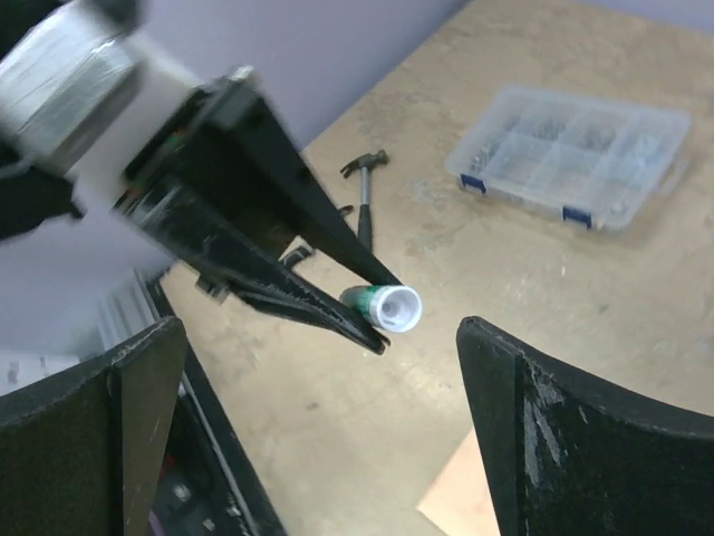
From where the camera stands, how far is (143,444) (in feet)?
0.358

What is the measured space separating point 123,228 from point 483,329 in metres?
0.699

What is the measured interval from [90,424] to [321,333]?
0.487 m

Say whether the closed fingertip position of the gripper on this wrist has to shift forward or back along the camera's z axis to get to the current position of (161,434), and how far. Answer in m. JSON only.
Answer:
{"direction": "back", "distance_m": 0.026}

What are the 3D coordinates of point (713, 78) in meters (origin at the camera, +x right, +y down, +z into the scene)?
(0.379, -0.201, 0.537)

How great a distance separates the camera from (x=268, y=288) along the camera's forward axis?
0.205 meters

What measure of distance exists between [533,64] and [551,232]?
0.266 m

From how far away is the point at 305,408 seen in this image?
52.9 centimetres

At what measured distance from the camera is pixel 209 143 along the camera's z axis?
7.48 inches

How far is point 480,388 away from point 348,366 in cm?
41.3

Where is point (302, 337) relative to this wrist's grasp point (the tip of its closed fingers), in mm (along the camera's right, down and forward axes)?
(-54, 55, 429)

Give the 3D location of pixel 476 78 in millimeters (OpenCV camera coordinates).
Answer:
(164, -260, 680)

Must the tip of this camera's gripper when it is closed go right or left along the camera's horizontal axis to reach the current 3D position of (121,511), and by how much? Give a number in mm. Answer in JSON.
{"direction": "left", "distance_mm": 38}

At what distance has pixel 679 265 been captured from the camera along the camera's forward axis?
1.490 feet

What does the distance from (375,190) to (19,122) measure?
21.21 inches

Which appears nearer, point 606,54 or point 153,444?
point 153,444

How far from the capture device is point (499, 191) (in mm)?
539

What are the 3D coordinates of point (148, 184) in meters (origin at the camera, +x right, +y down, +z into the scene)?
(-0.078, -0.031, 0.178)

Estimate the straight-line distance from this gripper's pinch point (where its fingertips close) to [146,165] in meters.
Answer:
0.102

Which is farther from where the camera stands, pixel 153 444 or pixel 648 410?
pixel 153 444

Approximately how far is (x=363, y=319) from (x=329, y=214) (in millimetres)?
49

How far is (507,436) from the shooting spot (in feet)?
0.369

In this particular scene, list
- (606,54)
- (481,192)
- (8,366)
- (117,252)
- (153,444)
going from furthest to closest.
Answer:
(117,252) → (606,54) → (481,192) → (8,366) → (153,444)

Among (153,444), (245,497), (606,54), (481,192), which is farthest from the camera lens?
(606,54)

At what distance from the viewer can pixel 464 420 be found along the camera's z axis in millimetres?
458

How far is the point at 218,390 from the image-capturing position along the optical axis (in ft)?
1.929

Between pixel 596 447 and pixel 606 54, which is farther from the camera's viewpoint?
pixel 606 54
